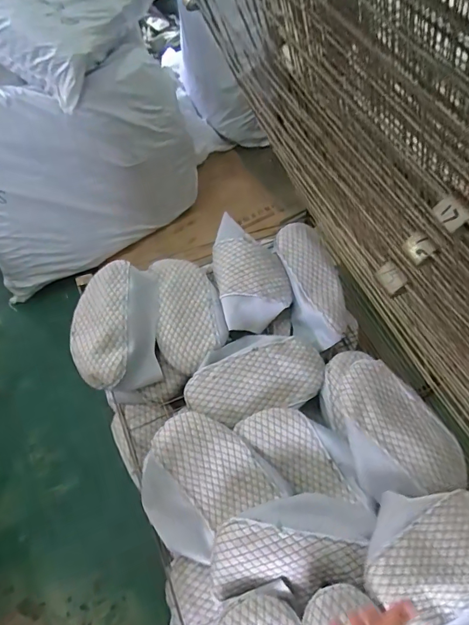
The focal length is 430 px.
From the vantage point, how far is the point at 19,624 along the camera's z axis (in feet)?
3.782

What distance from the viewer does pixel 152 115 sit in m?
1.527

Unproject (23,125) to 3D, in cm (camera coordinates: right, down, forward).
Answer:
(-68.2, -60.3, 138.1)

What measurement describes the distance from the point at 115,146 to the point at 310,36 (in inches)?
37.40

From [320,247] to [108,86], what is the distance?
887mm

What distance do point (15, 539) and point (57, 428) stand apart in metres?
0.360

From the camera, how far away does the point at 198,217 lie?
1.900 meters

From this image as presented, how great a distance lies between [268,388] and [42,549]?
902 millimetres

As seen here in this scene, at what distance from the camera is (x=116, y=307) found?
3.183 feet

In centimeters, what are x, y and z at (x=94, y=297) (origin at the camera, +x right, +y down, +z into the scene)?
(-32.7, -3.6, 99.5)

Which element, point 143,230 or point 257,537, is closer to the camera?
point 257,537

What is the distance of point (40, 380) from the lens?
1574 mm

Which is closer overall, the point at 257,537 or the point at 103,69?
the point at 257,537

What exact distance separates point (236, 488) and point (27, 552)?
2.716ft

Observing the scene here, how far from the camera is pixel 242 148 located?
82.10 inches

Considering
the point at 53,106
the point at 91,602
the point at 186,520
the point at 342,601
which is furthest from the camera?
the point at 53,106

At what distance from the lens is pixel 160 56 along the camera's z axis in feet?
7.893

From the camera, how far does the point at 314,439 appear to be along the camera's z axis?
0.857 metres

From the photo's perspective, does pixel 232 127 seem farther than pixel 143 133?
Yes

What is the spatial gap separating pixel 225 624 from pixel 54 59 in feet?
4.958

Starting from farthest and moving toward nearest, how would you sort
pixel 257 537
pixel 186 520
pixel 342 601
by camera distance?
pixel 186 520 → pixel 257 537 → pixel 342 601

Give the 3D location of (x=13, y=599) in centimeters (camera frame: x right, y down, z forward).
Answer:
(-61.3, 79.7, 118.2)

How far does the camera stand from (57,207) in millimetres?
1577
